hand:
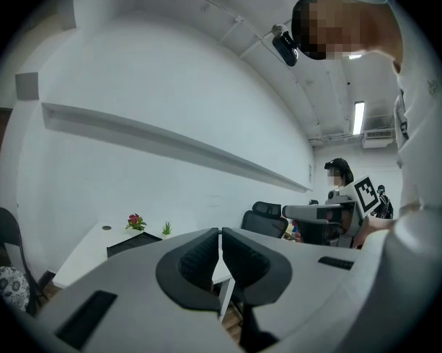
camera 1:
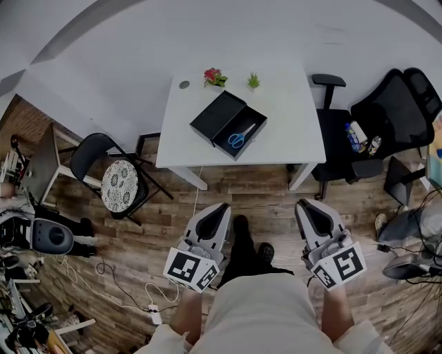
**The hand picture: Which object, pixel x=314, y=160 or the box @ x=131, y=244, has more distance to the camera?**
pixel x=314, y=160

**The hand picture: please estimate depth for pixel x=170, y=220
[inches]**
31.2

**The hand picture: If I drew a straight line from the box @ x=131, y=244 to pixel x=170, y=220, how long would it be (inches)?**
17.0

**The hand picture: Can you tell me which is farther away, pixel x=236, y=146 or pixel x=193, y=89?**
pixel x=236, y=146

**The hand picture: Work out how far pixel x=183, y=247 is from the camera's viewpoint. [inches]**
2.8

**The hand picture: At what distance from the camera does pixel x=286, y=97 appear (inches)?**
69.3

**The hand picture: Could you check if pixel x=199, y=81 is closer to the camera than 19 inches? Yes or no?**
No.

